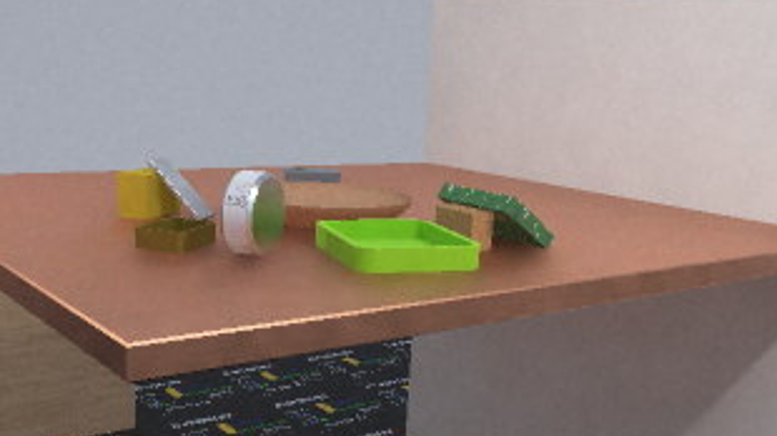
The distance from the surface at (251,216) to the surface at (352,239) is 0.17 metres.
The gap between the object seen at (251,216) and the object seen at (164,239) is 0.04 metres.
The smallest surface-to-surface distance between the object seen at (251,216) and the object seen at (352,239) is 0.04 metres.
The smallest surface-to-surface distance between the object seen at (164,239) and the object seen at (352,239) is 0.11 metres.
